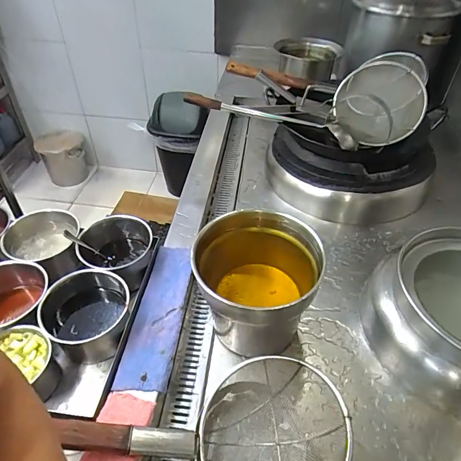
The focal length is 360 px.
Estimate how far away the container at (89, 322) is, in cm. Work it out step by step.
Opposite edges: (83, 269), (83, 364)
True span ≈ 18.4 cm
Span in pixels = 364 - 269 = 95 px
Distance = focal length * true span / span in pixels = 360 * 18.4 / 95 = 69.7 cm
